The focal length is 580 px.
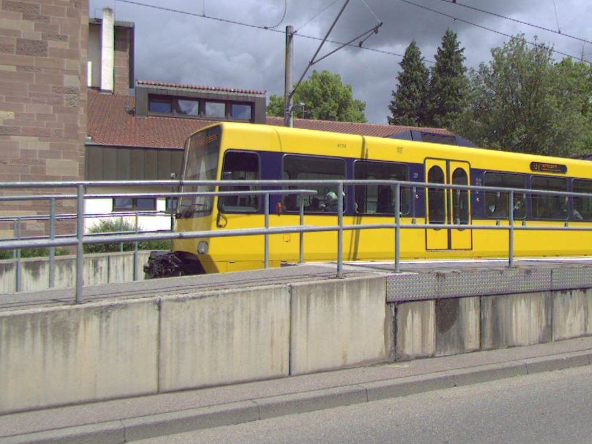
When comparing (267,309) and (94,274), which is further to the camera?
(94,274)

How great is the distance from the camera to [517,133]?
28.3 m

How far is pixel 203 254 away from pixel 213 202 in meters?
0.94

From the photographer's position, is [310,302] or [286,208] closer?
[310,302]

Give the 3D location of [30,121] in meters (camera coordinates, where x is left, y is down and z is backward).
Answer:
(8.68, -3.14, -19.34)

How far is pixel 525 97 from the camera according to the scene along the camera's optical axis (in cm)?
2666

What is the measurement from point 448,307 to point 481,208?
8287mm

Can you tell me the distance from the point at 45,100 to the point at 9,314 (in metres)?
17.0

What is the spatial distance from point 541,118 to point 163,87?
61.6 feet

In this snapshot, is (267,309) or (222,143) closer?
(267,309)

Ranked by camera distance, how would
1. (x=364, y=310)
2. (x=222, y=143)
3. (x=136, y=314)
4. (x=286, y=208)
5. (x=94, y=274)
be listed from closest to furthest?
(x=136, y=314) → (x=364, y=310) → (x=222, y=143) → (x=94, y=274) → (x=286, y=208)

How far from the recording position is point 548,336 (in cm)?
701

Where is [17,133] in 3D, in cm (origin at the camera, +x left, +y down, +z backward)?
(907, -277, -1926)

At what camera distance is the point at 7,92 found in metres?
19.2

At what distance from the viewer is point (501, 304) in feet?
21.5

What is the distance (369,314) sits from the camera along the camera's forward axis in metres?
5.68

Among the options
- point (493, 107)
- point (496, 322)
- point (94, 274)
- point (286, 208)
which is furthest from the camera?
point (493, 107)

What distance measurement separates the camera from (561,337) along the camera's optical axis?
7068 mm

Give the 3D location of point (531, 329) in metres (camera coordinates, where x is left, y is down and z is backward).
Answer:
(-2.79, 1.23, -6.80)

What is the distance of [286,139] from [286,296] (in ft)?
21.7

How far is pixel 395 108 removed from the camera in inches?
1907

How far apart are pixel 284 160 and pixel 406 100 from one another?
35.0 m

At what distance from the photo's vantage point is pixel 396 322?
5.91 metres
